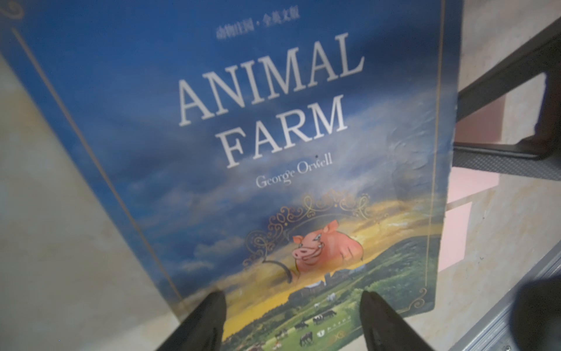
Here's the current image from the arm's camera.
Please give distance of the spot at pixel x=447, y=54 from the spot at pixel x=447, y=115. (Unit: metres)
Approximately 0.024 metres.
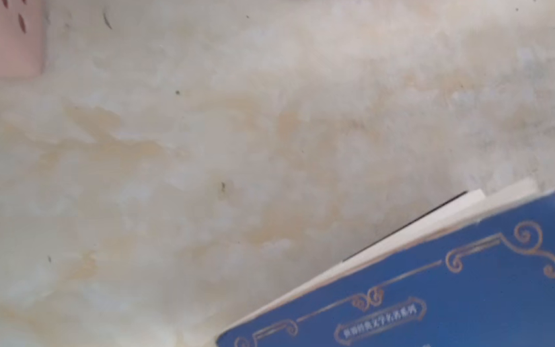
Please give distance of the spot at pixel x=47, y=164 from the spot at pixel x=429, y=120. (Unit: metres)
Approximately 0.203 metres.
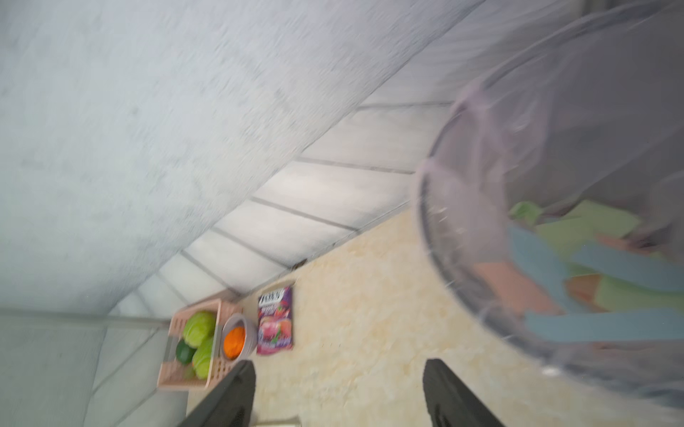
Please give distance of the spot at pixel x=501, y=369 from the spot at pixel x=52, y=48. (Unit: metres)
Approximately 0.662 metres.
